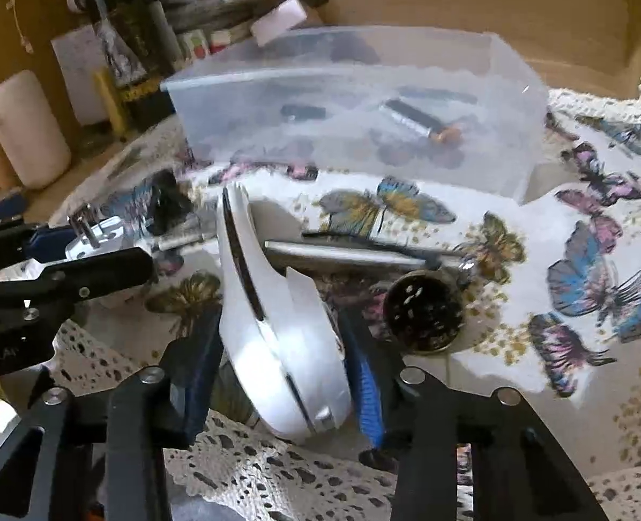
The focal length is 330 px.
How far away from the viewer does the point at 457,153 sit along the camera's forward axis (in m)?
0.177

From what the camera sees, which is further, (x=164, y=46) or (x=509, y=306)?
(x=164, y=46)

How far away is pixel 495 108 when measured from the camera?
14.6cm

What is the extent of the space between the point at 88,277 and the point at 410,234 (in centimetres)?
15.5

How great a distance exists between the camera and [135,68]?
0.280m

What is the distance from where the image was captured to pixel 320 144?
206 millimetres

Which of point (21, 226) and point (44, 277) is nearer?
point (44, 277)

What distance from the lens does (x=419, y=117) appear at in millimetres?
168

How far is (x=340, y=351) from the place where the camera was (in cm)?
9.6

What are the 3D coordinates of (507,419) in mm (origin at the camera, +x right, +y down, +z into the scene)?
(47, 39, 65)

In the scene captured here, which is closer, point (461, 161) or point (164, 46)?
point (461, 161)

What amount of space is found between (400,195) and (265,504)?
17.2 centimetres

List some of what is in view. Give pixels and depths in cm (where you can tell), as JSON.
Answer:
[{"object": "round dark grinder-like disc", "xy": [425, 317], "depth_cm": 12.1}, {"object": "clear plastic bin", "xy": [358, 119]}, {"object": "small battery-like cylinder", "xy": [417, 122], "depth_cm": 17.1}, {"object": "silver flashlight", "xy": [347, 253], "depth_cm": 15.7}]

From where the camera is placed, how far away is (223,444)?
108 mm

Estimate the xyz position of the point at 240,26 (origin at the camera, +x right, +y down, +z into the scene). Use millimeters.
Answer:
(-88, -276, 312)

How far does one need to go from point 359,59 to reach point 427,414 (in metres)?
0.339

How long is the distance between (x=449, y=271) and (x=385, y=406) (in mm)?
84

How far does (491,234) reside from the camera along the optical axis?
164mm
